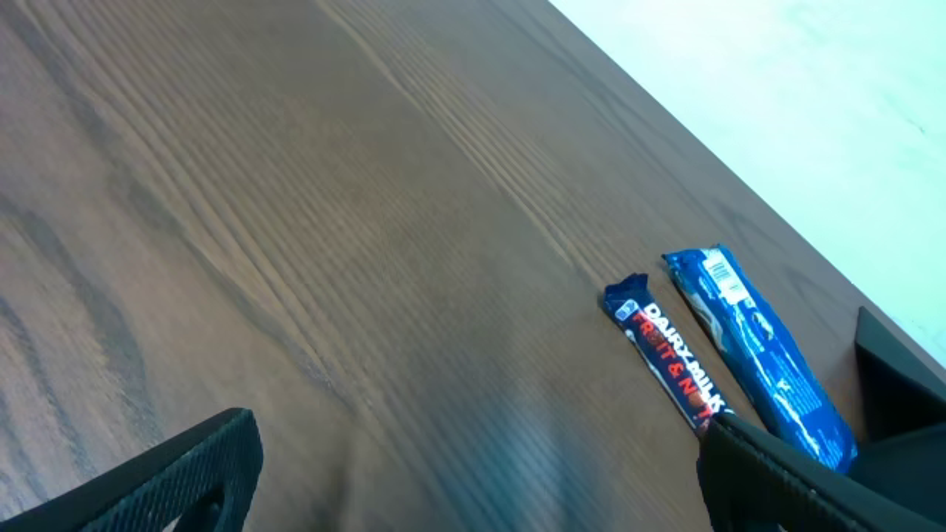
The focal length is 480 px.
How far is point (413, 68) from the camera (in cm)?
38.9
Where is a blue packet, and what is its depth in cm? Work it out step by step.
Pixel: (747, 331)
Opposite edges: (735, 376), (792, 339)
Size in pixels = sqrt((792 - 735)^2 + (376 - 339)^2) = 68 px
True size: about 4.7 cm
Distance = focal length * true size / size in pixels = 480 * 4.7 / 68 = 33.2 cm
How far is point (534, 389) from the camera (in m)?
0.263
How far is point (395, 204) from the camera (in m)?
0.295
